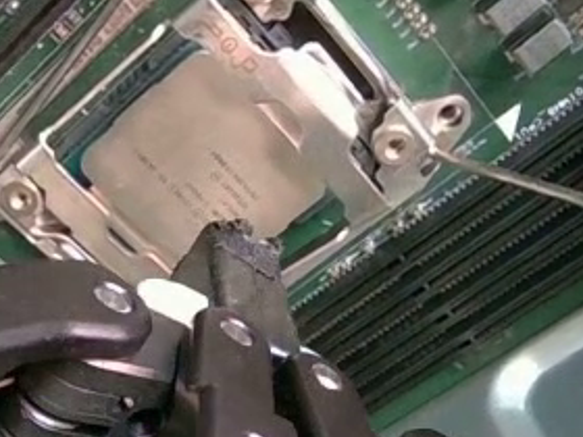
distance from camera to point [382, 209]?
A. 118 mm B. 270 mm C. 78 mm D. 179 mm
D
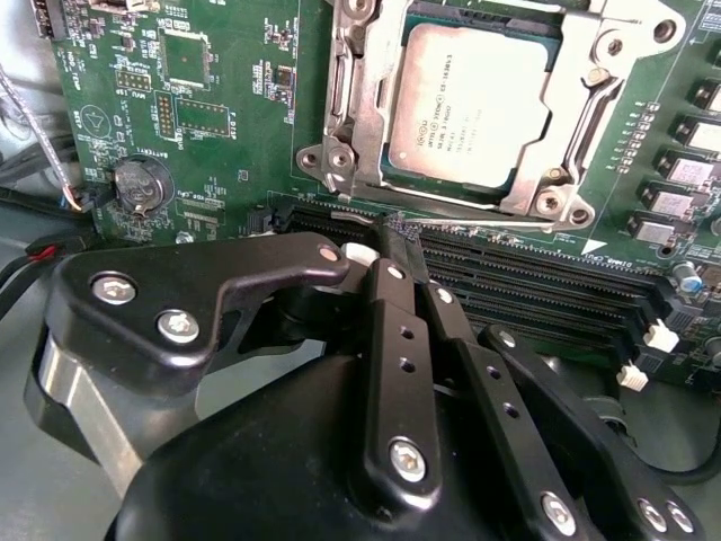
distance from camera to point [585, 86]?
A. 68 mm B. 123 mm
B
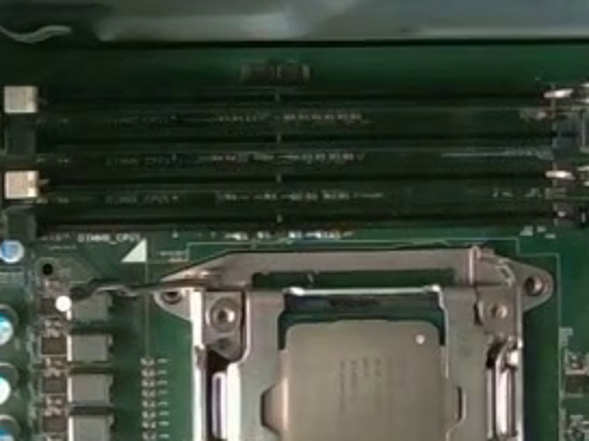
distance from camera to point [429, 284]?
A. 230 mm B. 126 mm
A
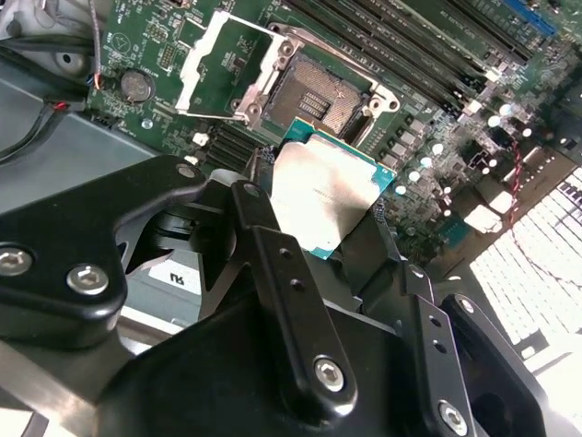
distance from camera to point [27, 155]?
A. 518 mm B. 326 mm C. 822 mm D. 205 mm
D
